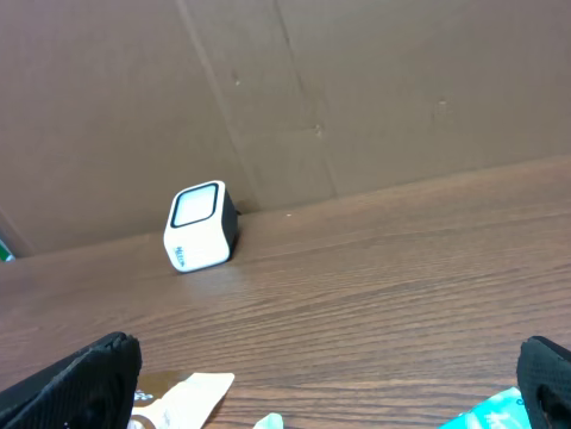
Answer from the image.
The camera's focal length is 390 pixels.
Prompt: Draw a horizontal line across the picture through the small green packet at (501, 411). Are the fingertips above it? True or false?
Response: True

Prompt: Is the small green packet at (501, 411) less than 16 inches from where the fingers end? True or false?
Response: True

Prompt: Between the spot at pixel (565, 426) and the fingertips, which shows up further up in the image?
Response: The fingertips

